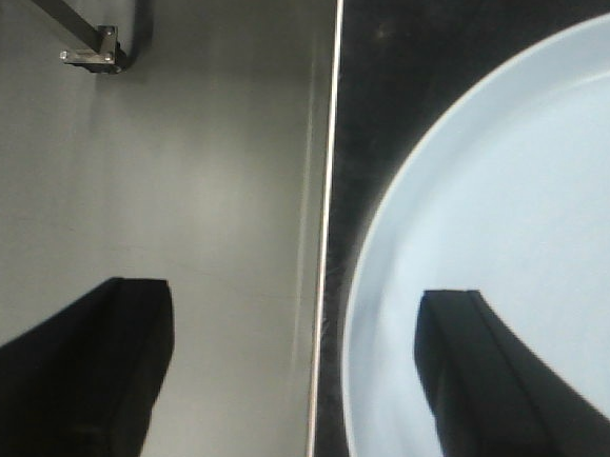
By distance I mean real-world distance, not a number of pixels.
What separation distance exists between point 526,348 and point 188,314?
976 mm

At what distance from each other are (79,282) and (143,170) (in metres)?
0.258

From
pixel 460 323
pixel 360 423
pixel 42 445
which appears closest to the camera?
pixel 42 445

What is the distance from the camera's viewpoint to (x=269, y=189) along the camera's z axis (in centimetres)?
102.8

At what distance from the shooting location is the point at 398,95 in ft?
0.515

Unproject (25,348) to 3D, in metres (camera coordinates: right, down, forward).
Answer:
(-0.045, 0.019, 0.084)

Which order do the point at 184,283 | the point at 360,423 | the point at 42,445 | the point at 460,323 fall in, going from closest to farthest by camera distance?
the point at 42,445 → the point at 460,323 → the point at 360,423 → the point at 184,283

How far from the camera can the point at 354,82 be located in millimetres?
158

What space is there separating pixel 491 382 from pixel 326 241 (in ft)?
0.252

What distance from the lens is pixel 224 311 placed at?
40.16 inches

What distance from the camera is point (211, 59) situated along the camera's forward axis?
1.053 m

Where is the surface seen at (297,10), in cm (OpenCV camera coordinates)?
(-1.5, -44.6, 104.9)

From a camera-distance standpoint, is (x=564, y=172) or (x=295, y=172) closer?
(x=564, y=172)

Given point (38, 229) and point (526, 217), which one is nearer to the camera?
point (526, 217)

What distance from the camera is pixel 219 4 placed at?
105.9 centimetres

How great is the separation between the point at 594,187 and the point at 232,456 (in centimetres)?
98.3

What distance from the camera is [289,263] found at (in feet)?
3.340

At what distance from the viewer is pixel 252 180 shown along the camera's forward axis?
3.384ft

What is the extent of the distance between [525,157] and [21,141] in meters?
1.132

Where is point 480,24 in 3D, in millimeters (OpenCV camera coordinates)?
(53, -61, 157)

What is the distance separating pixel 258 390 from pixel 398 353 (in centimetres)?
89.7

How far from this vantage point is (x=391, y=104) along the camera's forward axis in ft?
0.515
